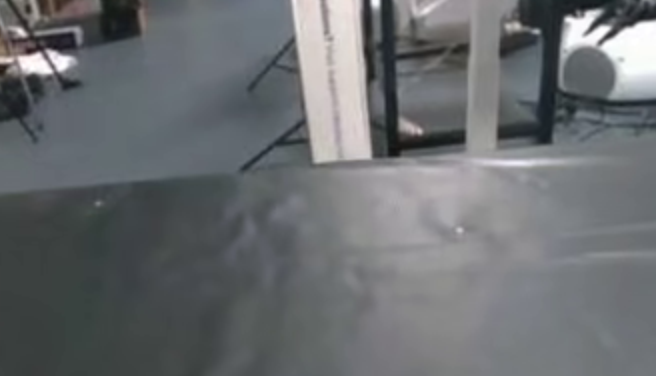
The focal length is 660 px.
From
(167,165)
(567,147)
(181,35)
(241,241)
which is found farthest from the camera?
(181,35)

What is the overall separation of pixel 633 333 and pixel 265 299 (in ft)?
0.628

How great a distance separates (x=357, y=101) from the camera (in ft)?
4.089

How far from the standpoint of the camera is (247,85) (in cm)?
348.0

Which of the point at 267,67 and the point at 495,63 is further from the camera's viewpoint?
the point at 267,67

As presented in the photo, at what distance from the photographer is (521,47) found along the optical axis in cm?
340.2

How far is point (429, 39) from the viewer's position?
3642 mm

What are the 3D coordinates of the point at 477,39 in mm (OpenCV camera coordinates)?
(279, -284, 1381)

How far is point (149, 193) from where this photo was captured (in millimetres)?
540

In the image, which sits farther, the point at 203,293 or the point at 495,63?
the point at 495,63

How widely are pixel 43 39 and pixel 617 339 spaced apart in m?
5.009

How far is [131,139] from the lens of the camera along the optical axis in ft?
9.825

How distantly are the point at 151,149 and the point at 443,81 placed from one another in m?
1.347

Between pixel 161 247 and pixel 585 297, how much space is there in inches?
10.60

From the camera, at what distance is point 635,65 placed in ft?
8.343

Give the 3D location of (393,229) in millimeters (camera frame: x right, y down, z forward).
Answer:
(41, 28, 450)

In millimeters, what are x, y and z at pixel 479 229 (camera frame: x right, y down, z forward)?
(94, 27, 441)

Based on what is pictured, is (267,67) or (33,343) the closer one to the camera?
(33,343)

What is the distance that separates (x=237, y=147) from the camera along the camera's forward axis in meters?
2.760

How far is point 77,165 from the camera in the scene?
110.09 inches

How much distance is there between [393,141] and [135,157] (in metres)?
1.148

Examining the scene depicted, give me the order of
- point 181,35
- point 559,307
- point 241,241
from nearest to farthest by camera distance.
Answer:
point 559,307
point 241,241
point 181,35

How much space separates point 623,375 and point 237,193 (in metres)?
0.301
